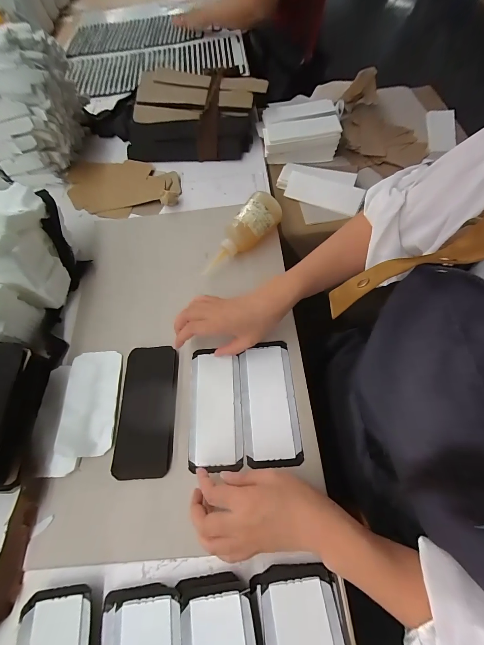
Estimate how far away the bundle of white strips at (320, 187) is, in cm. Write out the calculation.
Opposite edges: (280, 172), (363, 199)
True size ~ 18.1 cm
Size in the image = sqrt((363 - 280)**2 + (199 - 172)**2) = 87 px
Focal length ~ 270 px
Distance from the camera = focal length * true size / size in the image = 270 * 18.1 / 87 = 56.2 cm
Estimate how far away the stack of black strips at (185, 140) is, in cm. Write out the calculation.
Opposite edges: (130, 139), (253, 137)
True size ~ 28.2 cm
Size in the image = sqrt((253 - 130)**2 + (139 - 137)**2) = 123 px
Distance from the camera = focal length * true size / size in the image = 270 * 28.2 / 123 = 61.9 cm
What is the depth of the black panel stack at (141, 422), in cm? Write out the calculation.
Opposite edges: (158, 346), (139, 479)
True size ~ 19.1 cm
Size in the image = sqrt((158 - 139)**2 + (479 - 346)**2) = 134 px
Distance from the camera = focal length * true size / size in the image = 270 * 19.1 / 134 = 38.5 cm
